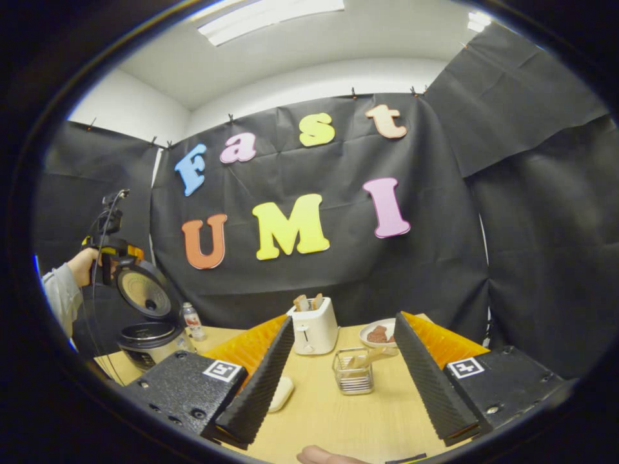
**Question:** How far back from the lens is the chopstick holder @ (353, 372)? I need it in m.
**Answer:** Estimated at 0.305 m.

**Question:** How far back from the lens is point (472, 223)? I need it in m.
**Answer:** Estimated at 0.758 m.

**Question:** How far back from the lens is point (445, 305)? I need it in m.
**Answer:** Estimated at 0.754 m.

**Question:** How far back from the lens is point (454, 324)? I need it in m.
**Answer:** Estimated at 0.733 m.

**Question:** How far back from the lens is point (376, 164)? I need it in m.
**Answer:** Estimated at 0.946 m.

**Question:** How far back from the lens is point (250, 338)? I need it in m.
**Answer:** Estimated at 0.112 m.

